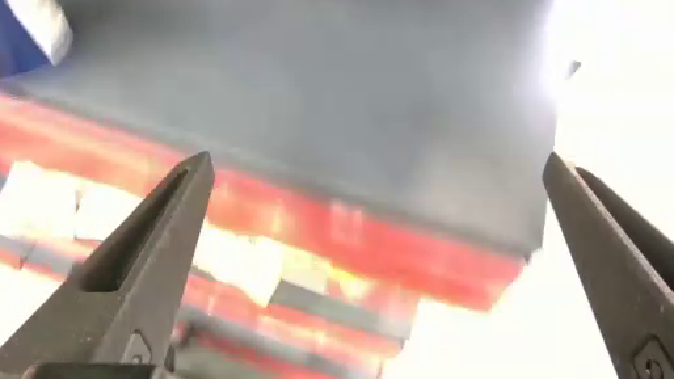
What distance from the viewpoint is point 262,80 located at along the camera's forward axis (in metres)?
0.226

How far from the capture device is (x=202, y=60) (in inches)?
9.10

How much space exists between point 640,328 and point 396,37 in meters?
0.200

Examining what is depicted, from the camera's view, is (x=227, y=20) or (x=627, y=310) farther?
(x=227, y=20)

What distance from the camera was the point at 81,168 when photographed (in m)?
0.214

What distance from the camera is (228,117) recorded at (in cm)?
21.5

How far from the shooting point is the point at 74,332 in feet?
0.227

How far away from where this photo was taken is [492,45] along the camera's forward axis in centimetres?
24.3

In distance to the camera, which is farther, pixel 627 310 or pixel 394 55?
pixel 394 55

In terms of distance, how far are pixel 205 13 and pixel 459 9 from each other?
151 millimetres

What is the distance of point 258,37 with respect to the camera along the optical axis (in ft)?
0.788

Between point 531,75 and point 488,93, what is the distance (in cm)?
3.0

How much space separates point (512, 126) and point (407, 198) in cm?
7.1

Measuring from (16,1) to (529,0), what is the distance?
27.9 centimetres

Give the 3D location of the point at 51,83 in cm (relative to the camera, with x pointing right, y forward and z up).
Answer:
(-14.9, 22.3, 5.6)

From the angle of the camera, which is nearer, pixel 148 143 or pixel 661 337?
pixel 661 337

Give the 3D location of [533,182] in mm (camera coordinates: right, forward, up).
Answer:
(93, 203, 3)

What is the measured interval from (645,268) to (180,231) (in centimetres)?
9.8

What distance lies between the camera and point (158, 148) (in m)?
0.205

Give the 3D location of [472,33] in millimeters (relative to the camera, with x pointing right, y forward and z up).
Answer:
(79, 246, 91)

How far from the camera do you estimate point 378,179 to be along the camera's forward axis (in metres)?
0.201
